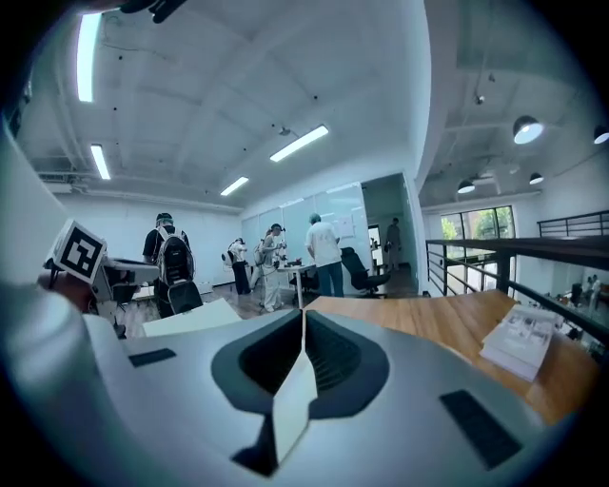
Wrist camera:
viewer distance to pixel column 381, row 117 - 2.18 m.
pixel column 434, row 207 depth - 3.82 m.
est. distance pixel column 373, row 278 to pixel column 434, row 207 - 4.01 m.
farther target (pixel column 353, row 206, pixel column 197, row 204) - Pixel column 197, row 204.
which farther pixel column 384, row 256 or pixel column 373, row 278 - Pixel column 384, row 256.
d(pixel column 384, row 256, pixel column 353, row 206) - 3.35 m.
